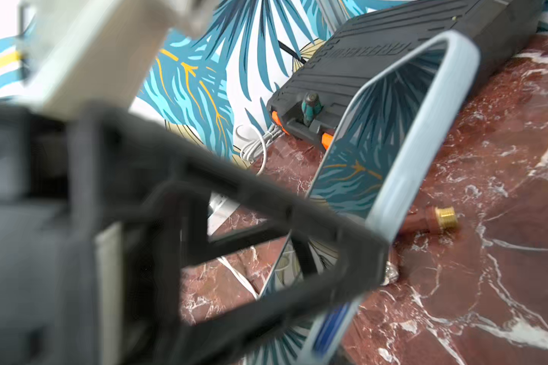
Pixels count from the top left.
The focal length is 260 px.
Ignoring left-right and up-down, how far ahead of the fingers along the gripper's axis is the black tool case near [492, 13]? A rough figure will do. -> 29 cm
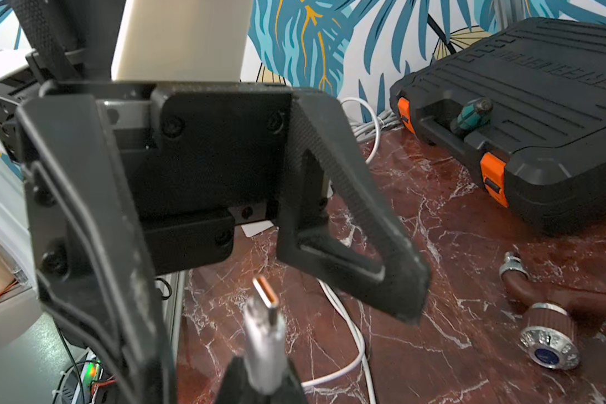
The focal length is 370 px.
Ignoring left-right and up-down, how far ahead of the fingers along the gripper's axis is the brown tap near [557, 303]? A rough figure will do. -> 17 cm
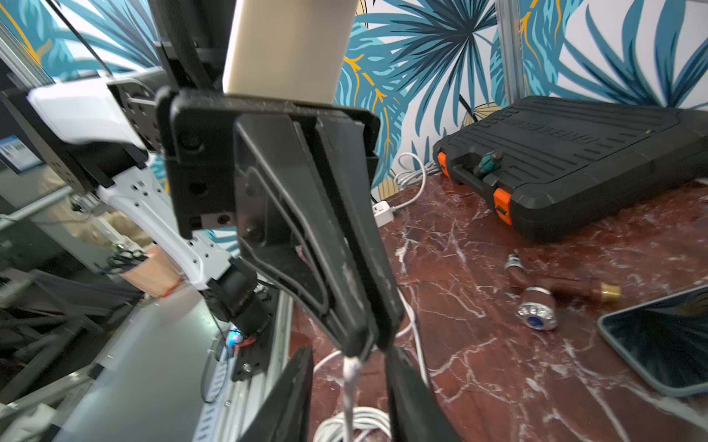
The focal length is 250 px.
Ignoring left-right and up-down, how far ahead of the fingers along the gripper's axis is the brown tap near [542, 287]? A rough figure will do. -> 17 cm
